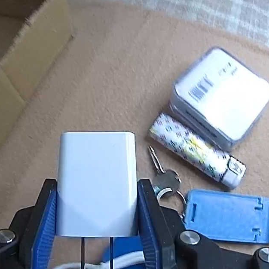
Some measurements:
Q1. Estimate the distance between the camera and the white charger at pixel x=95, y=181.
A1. 107mm

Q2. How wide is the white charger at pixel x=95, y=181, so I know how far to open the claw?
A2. 32mm

